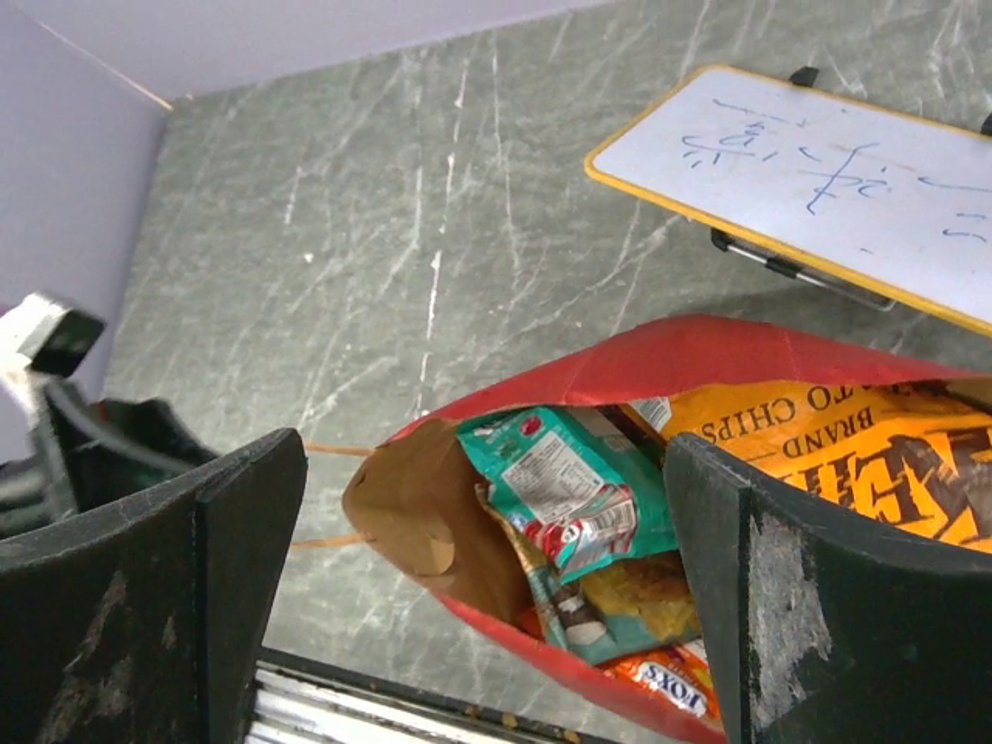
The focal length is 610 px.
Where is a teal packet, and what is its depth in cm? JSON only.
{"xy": [577, 487], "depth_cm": 40.1}
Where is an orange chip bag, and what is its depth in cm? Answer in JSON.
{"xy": [673, 673], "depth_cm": 36.8}
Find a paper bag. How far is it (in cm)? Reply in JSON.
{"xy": [411, 499], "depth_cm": 40.6}
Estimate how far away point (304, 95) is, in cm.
79.4
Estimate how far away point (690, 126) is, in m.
0.482
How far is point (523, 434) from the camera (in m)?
0.426
